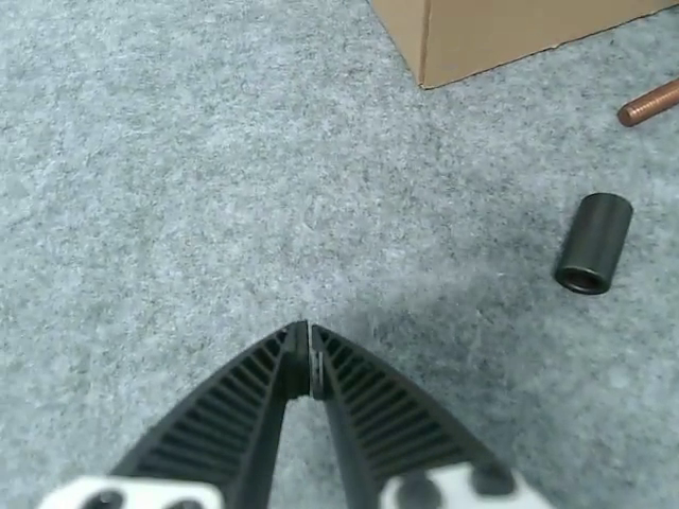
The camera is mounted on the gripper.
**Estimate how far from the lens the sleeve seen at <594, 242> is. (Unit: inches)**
Somewhere near 6.0 inches.

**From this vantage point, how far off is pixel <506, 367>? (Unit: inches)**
Pixel <506, 367> sits about 6.1 inches away.

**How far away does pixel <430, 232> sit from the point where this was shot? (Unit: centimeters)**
It's roughly 17.1 centimeters from the lens.

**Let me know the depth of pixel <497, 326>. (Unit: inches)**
Maybe 6.2 inches.

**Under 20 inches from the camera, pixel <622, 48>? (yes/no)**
Yes

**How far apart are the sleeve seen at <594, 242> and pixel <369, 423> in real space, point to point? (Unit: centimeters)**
My estimate is 10.4 centimeters.

